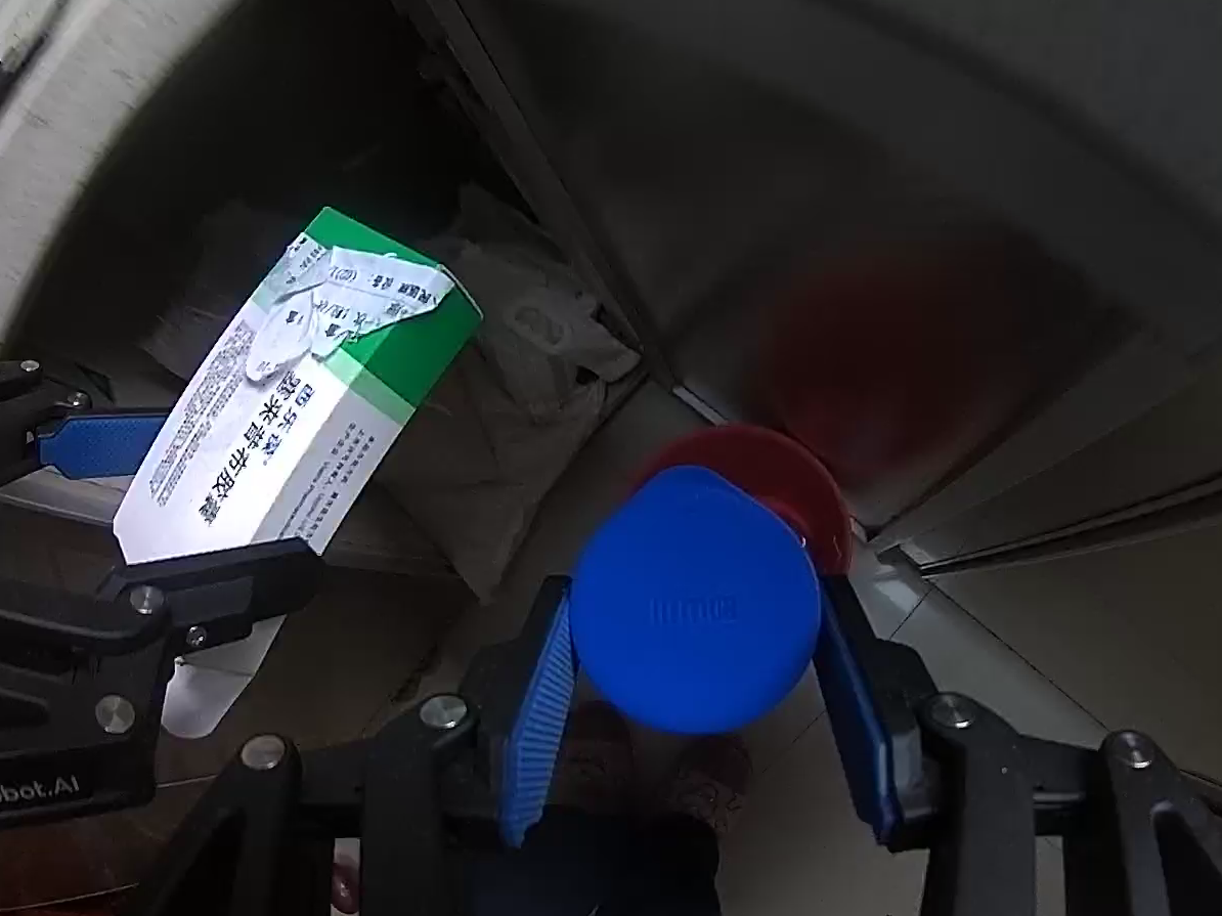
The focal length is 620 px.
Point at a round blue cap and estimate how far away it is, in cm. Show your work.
Pixel: (695, 590)
Opposite edges: (606, 697), (782, 521)
Apparent size = sqrt((782 - 606)**2 + (697 - 521)**2) = 249 px
Physical size ~ 4.1 cm
Depth = focal length * physical size / apparent size = 620 * 4.1 / 249 = 10.2 cm
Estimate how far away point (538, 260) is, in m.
0.55
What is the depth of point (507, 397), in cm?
63.5
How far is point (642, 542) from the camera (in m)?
0.10
